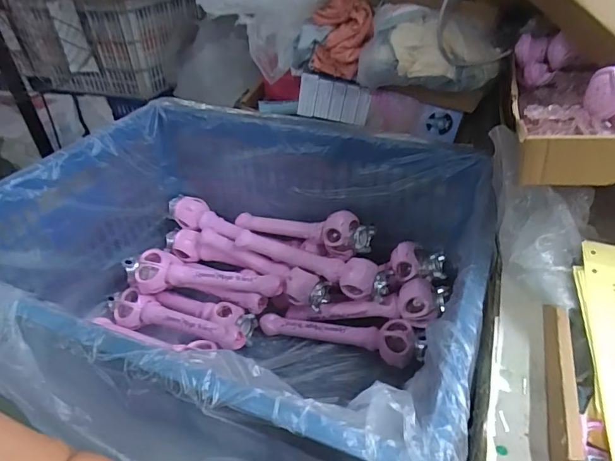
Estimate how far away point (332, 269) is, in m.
0.92
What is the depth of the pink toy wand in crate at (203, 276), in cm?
98.3
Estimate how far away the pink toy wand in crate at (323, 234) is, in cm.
100.0
